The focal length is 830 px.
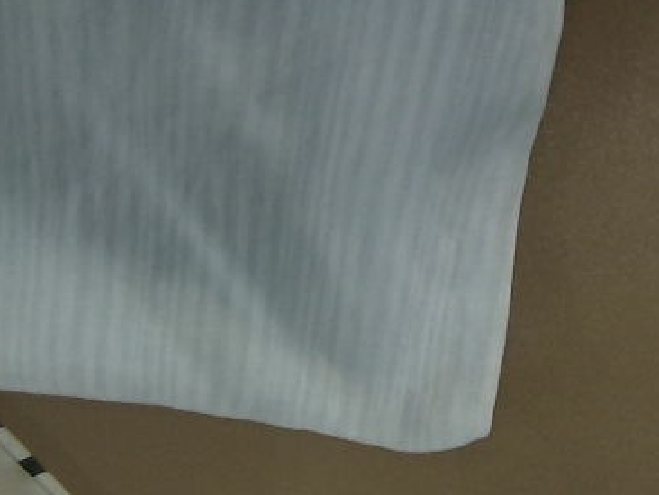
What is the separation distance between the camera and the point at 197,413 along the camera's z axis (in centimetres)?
24.4

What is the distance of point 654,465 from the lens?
25.0 cm

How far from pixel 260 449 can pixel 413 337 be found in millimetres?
61

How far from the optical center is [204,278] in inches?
8.66

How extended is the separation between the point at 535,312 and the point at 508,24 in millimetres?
79

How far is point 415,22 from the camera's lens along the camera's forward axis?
0.188 m

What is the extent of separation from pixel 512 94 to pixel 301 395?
3.99 inches

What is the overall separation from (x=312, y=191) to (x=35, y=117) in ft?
0.218

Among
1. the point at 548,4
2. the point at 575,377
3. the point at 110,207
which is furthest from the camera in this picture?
the point at 575,377

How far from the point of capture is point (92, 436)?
0.818 feet

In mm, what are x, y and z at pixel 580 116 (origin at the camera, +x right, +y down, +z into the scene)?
(61, -32, 198)

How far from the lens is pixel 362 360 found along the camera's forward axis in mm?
229

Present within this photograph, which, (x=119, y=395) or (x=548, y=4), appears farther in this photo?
(x=119, y=395)

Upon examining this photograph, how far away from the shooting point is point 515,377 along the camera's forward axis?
0.771 ft

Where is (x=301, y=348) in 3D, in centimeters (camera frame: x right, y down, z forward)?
(-0.7, 2.8, 22.8)

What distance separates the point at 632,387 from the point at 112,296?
0.148 m

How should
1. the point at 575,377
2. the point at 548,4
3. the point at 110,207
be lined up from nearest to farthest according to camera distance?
the point at 548,4 < the point at 110,207 < the point at 575,377

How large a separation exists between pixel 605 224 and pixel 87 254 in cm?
13.3

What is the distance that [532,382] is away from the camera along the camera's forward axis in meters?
0.236

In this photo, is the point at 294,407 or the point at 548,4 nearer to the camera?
the point at 548,4

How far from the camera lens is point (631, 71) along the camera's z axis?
19.2cm

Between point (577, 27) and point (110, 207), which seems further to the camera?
point (110, 207)

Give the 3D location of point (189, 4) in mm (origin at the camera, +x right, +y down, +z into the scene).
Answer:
(-30, -53, 189)
